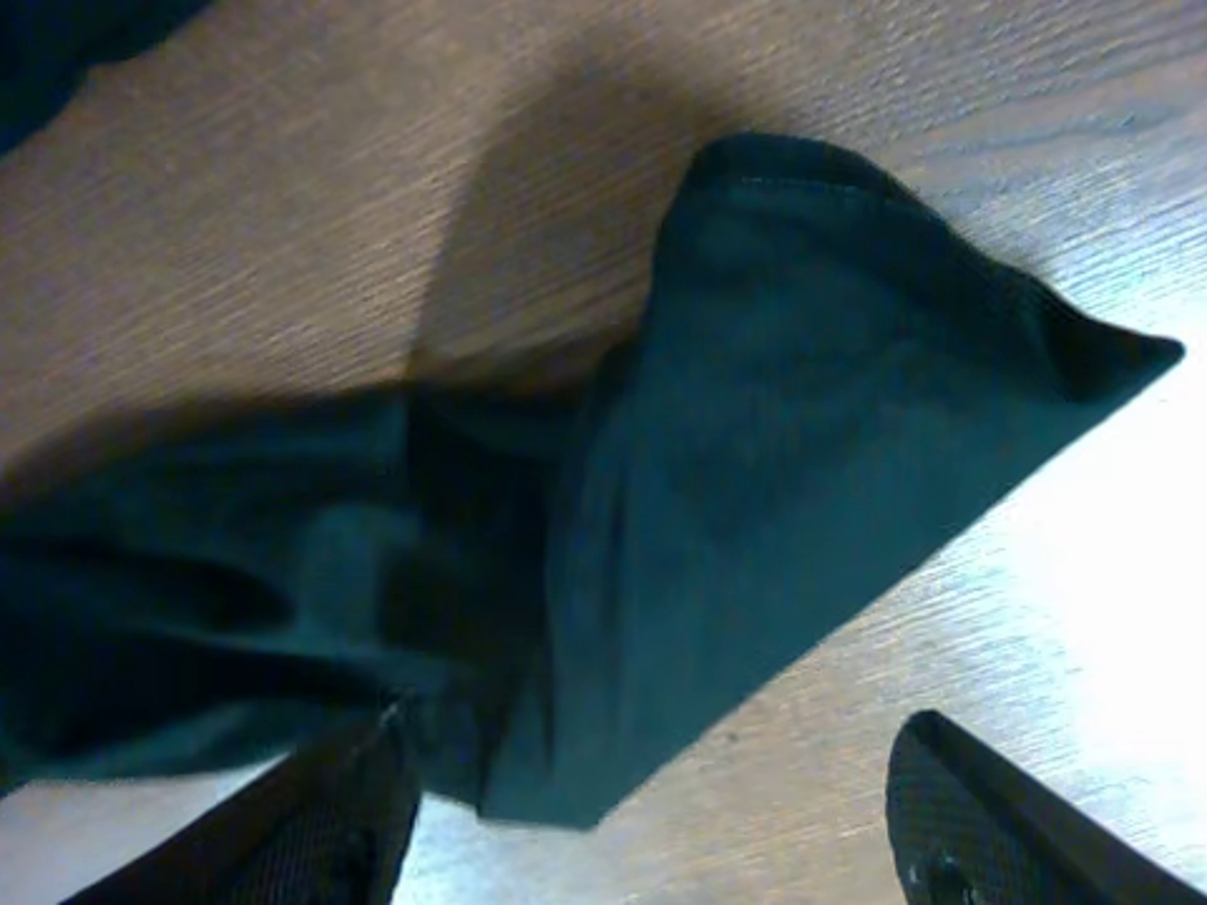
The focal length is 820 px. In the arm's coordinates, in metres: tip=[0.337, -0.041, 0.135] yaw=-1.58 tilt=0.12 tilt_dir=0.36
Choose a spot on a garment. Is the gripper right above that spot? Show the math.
Garment: pixel (763, 511)
Spot straight below the gripper: (671, 473)
Error right in the image ≈ 0.021 m
Error up in the image ≈ -0.009 m
Image right, in the arm's axes = (cos(yaw), sin(yaw)) = (cos(-1.58), sin(-1.58)) = (-0.009, -1.000)
Image up, in the arm's axes = (-sin(yaw), cos(yaw)) = (1.000, -0.009)
Move = error right × image right + error up × image up = 0.021 × (-0.009, -1.000) + (-0.009) × (1.000, -0.009) = (-0.009, -0.021) m
Goal = tip + move = (0.337, -0.041) + (-0.009, -0.021) = (0.328, -0.062) m
Length of the move = √((-0.009)² + (-0.021)²) = 0.023 m
Lined up (within 0.02 m)? 0.023 ≥ 0.02, so no
